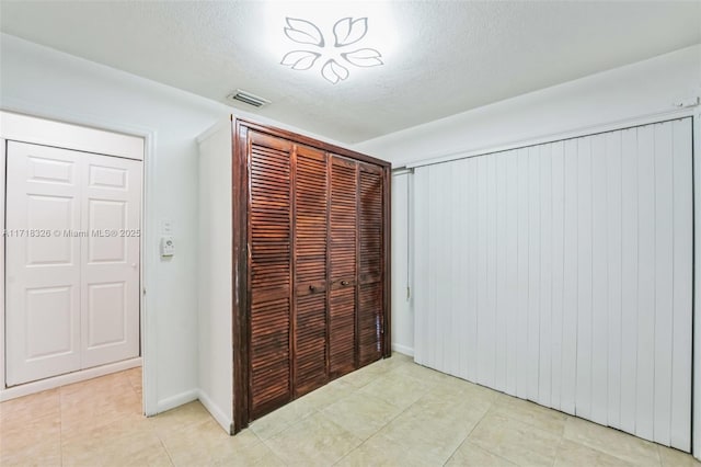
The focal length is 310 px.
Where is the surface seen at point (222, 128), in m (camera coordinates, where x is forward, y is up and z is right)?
(2.10, 0.72, -0.88)

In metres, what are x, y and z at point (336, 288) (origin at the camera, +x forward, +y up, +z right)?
(2.71, -0.49, -0.12)

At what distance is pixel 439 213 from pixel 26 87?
303cm

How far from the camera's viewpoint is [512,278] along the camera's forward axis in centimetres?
249

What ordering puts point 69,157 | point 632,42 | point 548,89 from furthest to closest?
point 69,157
point 548,89
point 632,42

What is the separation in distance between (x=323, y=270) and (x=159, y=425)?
154 centimetres

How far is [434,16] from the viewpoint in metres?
1.57

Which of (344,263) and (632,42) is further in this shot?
(344,263)

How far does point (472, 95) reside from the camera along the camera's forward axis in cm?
245

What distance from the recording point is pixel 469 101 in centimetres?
255

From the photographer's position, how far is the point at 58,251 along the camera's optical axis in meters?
2.72

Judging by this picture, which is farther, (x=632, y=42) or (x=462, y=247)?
(x=462, y=247)

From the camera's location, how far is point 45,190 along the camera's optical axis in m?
2.66

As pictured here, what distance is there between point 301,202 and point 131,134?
1.27 metres

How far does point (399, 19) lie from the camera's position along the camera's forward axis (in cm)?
159

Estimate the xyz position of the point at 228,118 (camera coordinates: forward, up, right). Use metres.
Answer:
(2.03, 0.76, -0.81)

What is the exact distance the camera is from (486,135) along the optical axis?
264 centimetres

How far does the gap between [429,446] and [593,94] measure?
101 inches

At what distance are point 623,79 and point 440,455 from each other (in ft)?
8.69

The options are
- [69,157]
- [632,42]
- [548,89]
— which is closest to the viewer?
[632,42]

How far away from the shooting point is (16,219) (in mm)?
2527

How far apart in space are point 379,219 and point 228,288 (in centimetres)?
166
